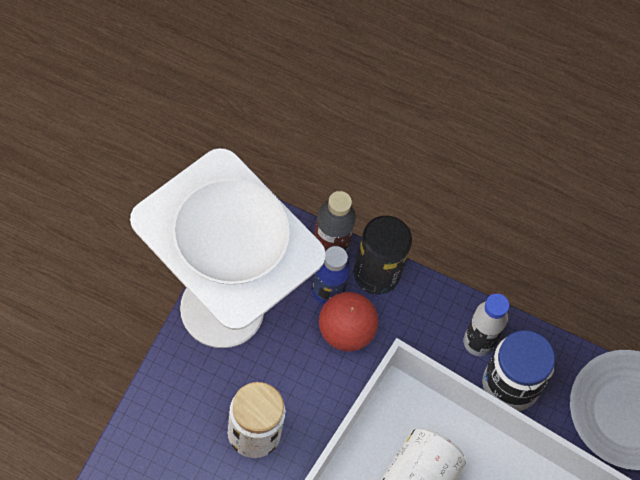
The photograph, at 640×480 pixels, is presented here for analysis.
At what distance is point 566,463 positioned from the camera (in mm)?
2030

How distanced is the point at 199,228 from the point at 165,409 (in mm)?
288

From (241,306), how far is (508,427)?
42.5cm

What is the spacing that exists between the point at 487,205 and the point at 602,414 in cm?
101.9

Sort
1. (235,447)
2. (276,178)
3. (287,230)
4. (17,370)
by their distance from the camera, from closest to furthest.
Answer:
1. (287,230)
2. (235,447)
3. (17,370)
4. (276,178)

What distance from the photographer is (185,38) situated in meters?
3.162

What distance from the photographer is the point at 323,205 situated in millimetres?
2067

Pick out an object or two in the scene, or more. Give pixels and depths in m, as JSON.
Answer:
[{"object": "bottle", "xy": [335, 222], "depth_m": 2.049}]

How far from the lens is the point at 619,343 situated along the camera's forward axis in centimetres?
295.6

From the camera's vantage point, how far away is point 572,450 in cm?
198.7

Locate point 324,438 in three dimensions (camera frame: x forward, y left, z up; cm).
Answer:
(204.3, -0.6, -26.3)

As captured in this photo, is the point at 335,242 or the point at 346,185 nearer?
the point at 335,242

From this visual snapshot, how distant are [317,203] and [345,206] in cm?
99.9

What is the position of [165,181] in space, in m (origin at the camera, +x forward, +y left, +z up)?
(3.019, 0.302, 0.114)

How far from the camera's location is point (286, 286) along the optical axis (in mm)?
1872

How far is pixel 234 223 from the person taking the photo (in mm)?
1898

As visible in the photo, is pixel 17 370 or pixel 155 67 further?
pixel 155 67

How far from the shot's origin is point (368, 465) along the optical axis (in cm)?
202.9
